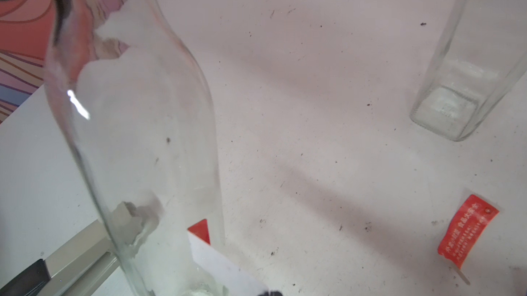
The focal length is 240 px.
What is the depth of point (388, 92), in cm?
27.1
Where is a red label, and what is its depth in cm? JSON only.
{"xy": [476, 212], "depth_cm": 19.9}
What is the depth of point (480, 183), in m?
0.21
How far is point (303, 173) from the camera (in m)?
0.26
